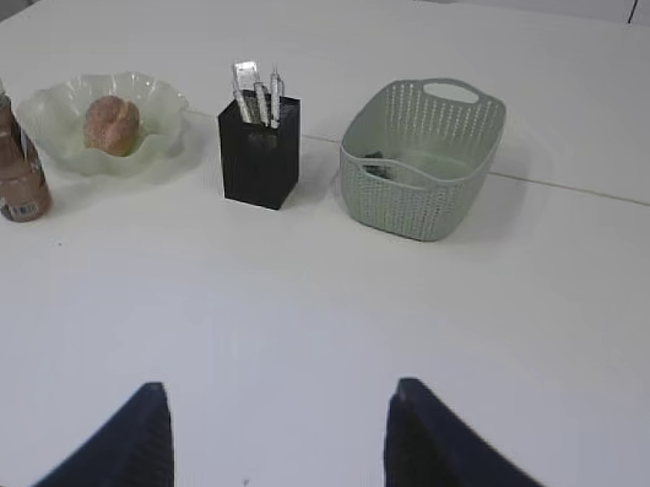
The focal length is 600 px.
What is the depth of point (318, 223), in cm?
68.9
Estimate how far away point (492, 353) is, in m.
0.547
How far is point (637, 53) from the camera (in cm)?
101.2
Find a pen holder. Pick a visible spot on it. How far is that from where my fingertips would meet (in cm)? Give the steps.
Where the fingertips would meet: pixel (277, 397), depth: about 12.1 cm
Pen holder: pixel (260, 156), depth: about 66.9 cm
Ahead = object depth - fingertip depth = 66.9 - 12.1 = 54.8 cm
Right of the fingertips: about -2.4 cm
Down from the fingertips: about -15.3 cm
Total distance = sqrt(ahead^2 + right^2 + down^2) = sqrt(54.8^2 + (-2.4)^2 + (-15.3)^2) = 56.9 cm
